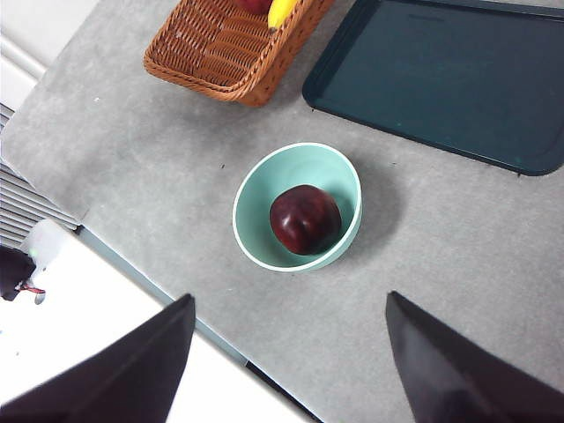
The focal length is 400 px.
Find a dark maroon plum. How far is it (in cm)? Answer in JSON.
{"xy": [304, 211], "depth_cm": 32.9}
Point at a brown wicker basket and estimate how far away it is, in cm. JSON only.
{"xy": [218, 50], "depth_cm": 53.0}
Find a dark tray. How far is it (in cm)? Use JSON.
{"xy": [456, 77], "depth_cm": 38.2}
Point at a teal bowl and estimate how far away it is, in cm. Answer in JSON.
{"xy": [310, 163], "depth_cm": 36.1}
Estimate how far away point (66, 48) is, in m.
0.727
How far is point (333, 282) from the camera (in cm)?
35.8
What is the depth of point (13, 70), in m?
1.215
